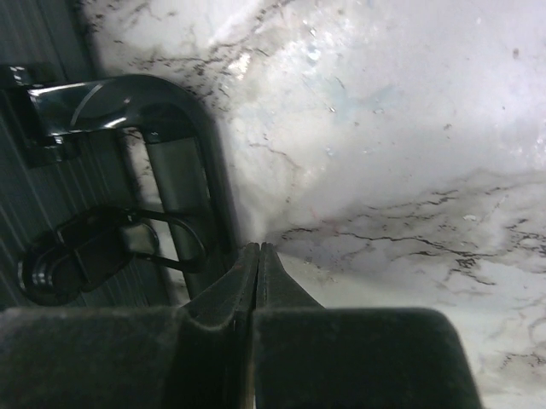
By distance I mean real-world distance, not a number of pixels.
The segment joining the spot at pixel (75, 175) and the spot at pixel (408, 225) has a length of 138 millimetres.
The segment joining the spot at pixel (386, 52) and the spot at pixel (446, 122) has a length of 28 millimetres.
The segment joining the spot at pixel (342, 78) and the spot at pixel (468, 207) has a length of 59 millimetres.
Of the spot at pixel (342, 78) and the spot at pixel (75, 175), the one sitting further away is the spot at pixel (75, 175).
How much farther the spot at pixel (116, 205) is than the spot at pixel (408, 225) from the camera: 42 millimetres.
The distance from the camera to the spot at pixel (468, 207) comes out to 109 millimetres.
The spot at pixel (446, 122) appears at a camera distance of 101 millimetres.
